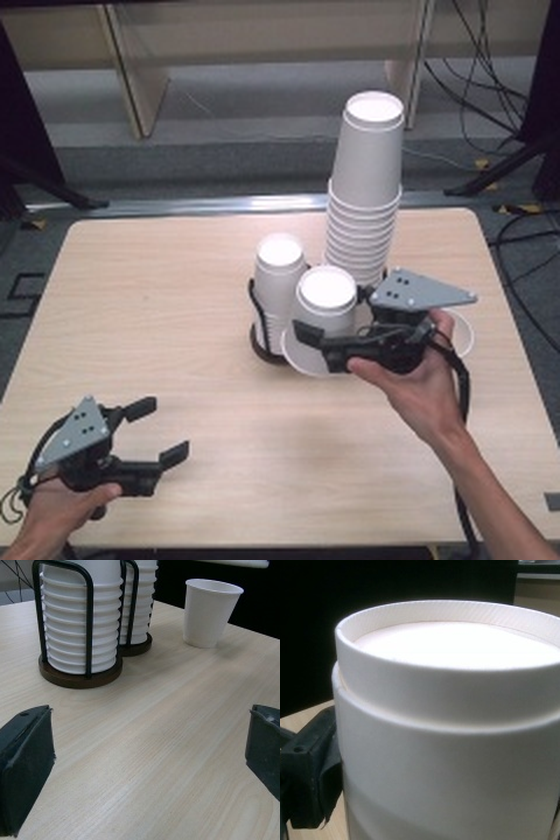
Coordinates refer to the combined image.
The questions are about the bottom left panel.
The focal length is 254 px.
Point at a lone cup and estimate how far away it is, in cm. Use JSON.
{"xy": [210, 613], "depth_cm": 38.3}
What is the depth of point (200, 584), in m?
0.415
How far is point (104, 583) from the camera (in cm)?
24.7
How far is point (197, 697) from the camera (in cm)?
30.4
